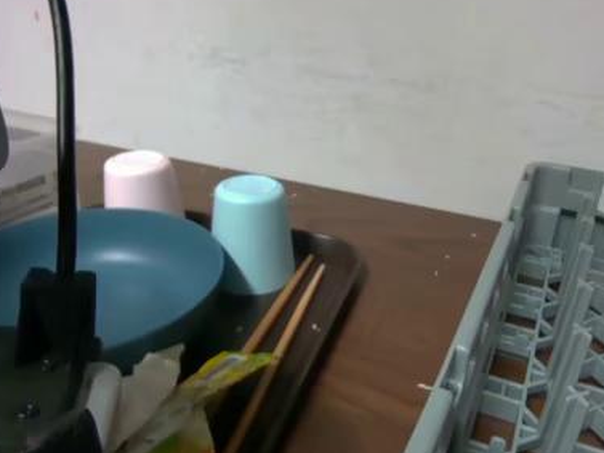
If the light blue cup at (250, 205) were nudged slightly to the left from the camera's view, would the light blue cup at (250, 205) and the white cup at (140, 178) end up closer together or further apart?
closer together

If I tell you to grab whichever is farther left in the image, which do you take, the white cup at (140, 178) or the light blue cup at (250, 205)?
the white cup

